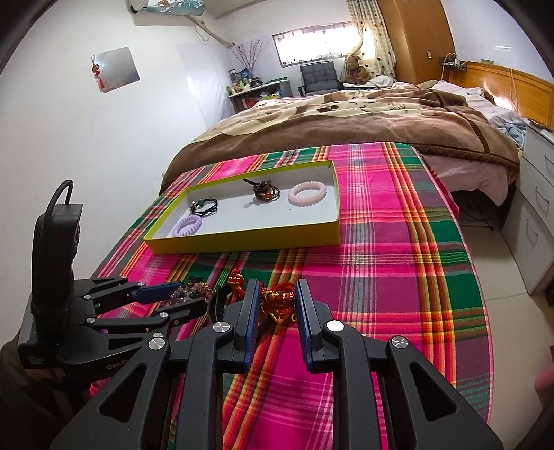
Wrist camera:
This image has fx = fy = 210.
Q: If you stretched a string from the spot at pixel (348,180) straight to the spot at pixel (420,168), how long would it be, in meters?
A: Around 0.133 meters.
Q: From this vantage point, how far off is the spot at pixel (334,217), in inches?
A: Around 9.9 inches.
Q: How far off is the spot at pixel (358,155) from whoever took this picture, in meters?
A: Around 0.361 meters.
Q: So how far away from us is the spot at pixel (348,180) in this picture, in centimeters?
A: Around 30.7 centimeters.
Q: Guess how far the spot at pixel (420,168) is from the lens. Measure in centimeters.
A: Around 28.2 centimeters.
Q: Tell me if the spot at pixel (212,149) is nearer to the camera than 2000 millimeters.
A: Yes.
